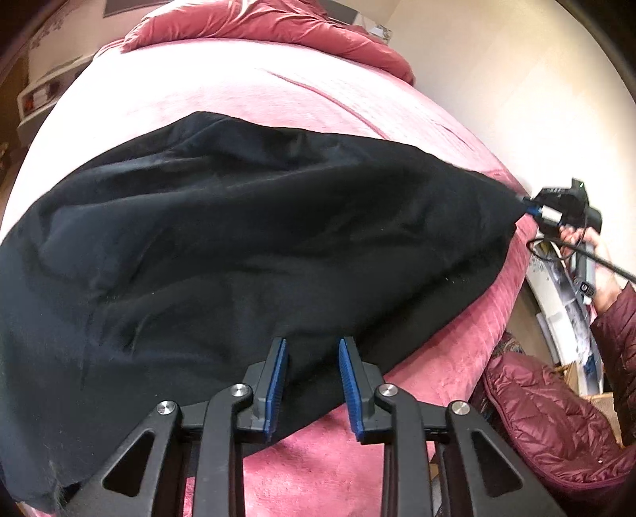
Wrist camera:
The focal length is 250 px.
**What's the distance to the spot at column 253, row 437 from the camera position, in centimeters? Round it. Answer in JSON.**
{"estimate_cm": 6}

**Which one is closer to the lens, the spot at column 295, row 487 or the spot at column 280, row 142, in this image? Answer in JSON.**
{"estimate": "spot at column 295, row 487"}

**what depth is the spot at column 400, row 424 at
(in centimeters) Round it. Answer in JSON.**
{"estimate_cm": 6}

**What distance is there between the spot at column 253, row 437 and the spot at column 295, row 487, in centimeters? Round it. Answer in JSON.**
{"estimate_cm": 9}

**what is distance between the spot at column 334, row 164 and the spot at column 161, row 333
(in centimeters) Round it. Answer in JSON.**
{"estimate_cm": 17}

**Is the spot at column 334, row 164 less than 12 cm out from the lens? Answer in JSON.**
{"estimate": false}

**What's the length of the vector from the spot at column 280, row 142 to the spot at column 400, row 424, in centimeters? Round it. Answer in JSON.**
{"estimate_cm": 21}

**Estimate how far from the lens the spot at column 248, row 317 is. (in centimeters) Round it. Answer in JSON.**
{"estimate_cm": 13}

